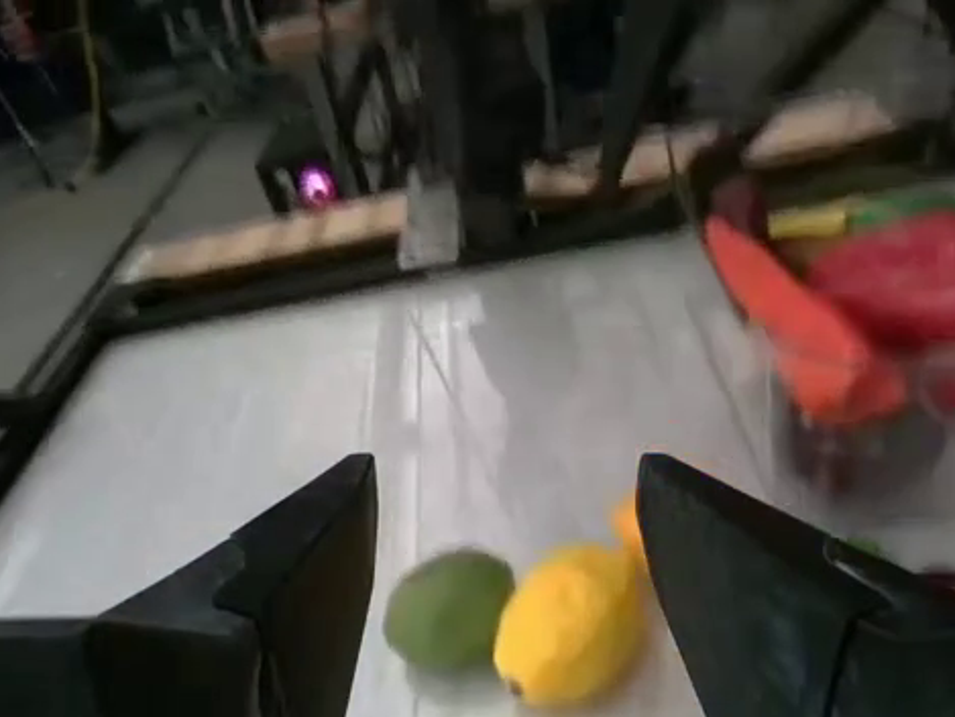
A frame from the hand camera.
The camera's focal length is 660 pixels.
Quick one: lateral offset from the jaws to the yellow lemon @ (569, 642)? Roughly is fine. Right: 34 millimetres
How far forward along the approach axis does the yellow lemon @ (569, 642) sit relative to the gripper's fingertips? Roughly is fine. 93 millimetres
How much up-down offset separates the yellow lemon @ (569, 642) from the TCP's approach line in the tool frame? Roughly is fine. Down: 117 millimetres
